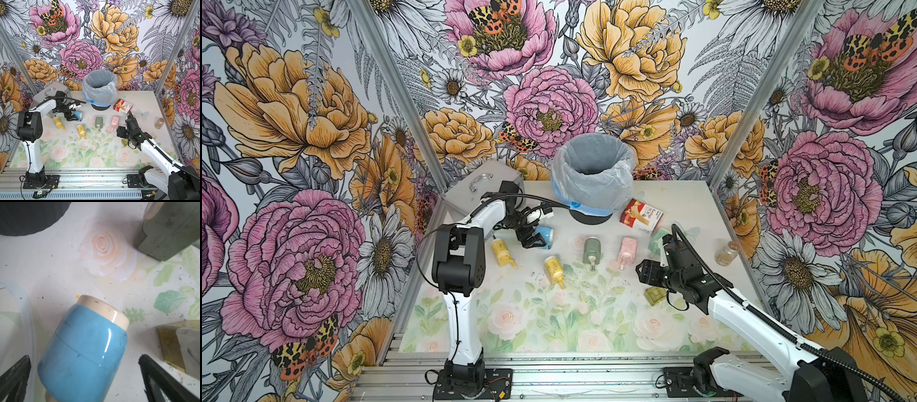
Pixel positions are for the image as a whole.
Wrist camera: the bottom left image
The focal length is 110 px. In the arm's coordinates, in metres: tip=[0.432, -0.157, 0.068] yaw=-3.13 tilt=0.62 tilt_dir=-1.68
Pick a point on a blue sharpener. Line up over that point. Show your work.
Blue sharpener: at (82, 349)
Going straight down, the gripper lands at: (87, 362)
Error right in the image ≈ -0.005 m
Error up in the image ≈ 0.016 m
Image right, in the arm's axes = (cos(yaw), sin(yaw)) = (cos(-3.13), sin(-3.13)) = (-1.000, -0.012)
Image up, in the arm's axes = (-sin(yaw), cos(yaw)) = (0.012, -1.000)
Move = error right × image right + error up × image up = -0.005 × (-1.000, -0.012) + 0.016 × (0.012, -1.000) = (0.005, -0.016) m
New position = tip + move = (0.432, -0.157) + (0.005, -0.016) = (0.437, -0.173) m
Length of the move = √(0.005² + (-0.016)²) = 0.017 m
Already lined up (within 0.02 m)? 0.017 < 0.02, so yes
